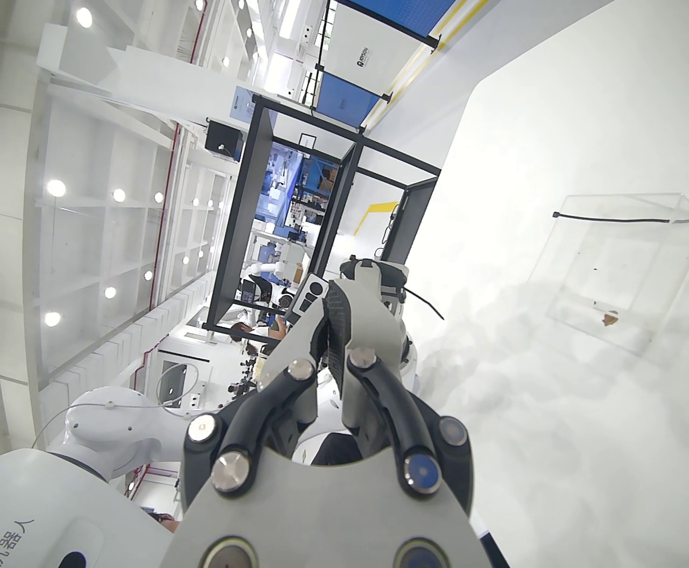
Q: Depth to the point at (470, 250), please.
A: 40.8 centimetres.
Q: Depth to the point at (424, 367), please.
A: 44.7 centimetres.
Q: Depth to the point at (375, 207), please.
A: 285.4 centimetres.
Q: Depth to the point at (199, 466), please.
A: 6.1 centimetres.
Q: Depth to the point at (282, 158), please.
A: 421.0 centimetres.
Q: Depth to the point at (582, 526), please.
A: 17.8 centimetres.
